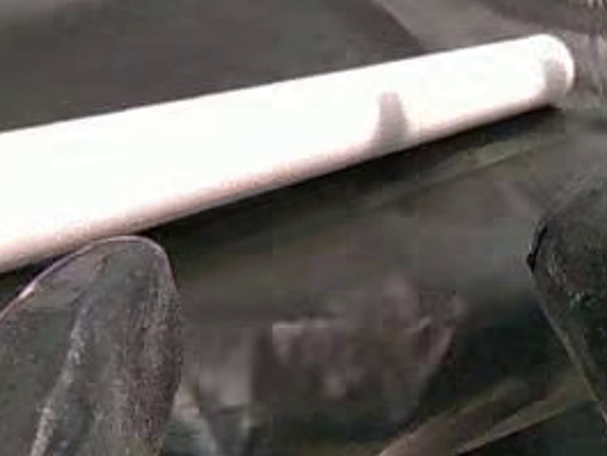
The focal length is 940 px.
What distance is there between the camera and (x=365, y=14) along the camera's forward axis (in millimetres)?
357

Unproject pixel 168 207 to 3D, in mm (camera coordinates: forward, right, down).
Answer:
(228, -33, -5)

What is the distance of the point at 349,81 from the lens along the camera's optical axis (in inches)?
10.71

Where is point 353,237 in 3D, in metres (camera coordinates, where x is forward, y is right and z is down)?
(0.247, 0.013, 0.002)

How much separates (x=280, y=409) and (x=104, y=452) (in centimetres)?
13.0

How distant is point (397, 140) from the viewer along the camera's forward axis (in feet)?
0.92

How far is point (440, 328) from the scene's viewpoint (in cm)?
23.1

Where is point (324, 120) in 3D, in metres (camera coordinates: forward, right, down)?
(0.257, 0.006, -0.030)

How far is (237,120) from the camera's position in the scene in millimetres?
242

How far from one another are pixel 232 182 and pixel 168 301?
0.455 feet

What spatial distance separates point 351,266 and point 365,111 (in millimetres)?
54

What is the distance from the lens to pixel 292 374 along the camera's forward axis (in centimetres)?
20.8

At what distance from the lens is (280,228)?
0.808ft

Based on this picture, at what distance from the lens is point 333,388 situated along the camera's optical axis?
21.1 centimetres

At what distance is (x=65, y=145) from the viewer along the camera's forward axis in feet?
0.71
